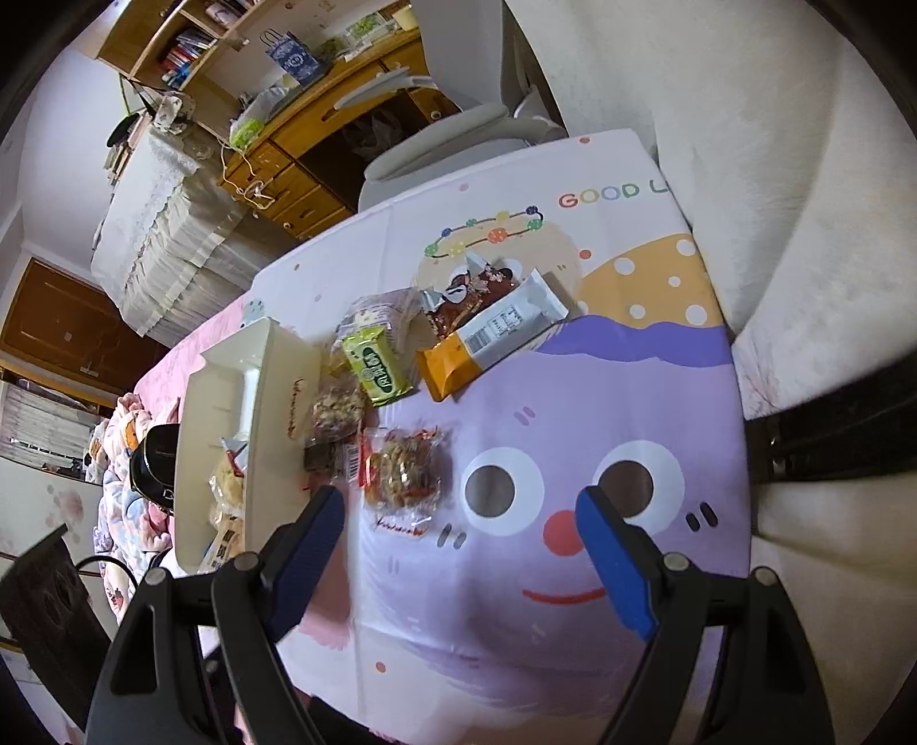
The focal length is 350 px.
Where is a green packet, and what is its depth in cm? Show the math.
Pixel: (367, 350)
Opposite edges: (360, 330), (393, 399)
Span in the image = sqrt((393 - 360)^2 + (399 - 330)^2) = 76 px
Real span ≈ 6.9 cm
Distance from the camera = focal length * real span / span in the image = 350 * 6.9 / 76 = 31.8 cm
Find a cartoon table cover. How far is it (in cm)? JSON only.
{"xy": [479, 630], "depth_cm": 23.2}
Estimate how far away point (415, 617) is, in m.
0.258
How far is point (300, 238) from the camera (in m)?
1.406
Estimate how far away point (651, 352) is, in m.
0.229
